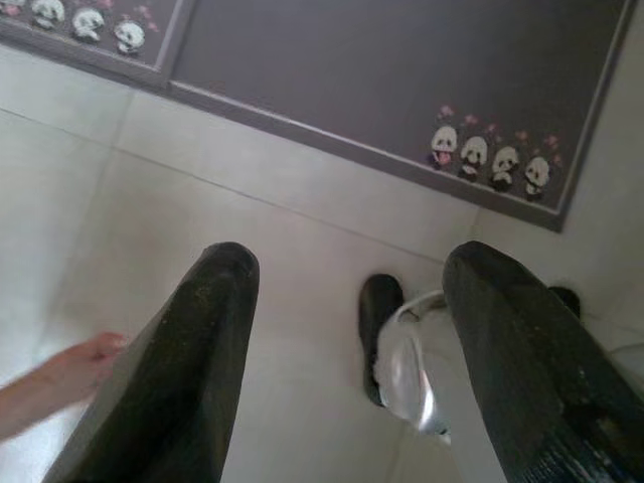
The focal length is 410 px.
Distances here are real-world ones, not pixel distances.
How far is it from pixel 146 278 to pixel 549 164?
2.114 ft

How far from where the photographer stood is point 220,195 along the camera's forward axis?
2.020ft

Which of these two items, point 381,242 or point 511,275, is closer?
point 511,275

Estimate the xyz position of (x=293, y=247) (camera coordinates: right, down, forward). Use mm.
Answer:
(-45, 11, 617)

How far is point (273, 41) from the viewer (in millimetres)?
609

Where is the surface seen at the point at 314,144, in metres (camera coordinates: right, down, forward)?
(-0.013, -0.146, 0.613)

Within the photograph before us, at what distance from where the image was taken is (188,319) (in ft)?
0.213

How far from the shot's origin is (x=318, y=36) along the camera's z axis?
0.609 metres

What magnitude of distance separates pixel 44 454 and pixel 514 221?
808 mm

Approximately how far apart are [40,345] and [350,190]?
20.85 inches

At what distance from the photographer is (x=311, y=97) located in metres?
0.609

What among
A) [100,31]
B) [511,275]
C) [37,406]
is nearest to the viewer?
[511,275]

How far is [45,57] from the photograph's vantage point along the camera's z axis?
61.0 centimetres

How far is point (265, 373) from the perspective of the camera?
61.3 centimetres

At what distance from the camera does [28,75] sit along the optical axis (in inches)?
24.08

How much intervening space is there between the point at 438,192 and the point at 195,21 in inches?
17.81

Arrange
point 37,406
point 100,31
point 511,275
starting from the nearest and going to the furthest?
point 511,275
point 37,406
point 100,31

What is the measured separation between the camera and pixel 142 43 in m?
0.606

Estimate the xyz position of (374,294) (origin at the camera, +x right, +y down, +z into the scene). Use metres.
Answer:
(0.077, 0.081, 0.595)

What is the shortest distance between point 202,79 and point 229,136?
0.310 ft

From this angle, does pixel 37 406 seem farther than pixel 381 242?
No

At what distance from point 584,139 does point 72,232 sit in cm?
80.0
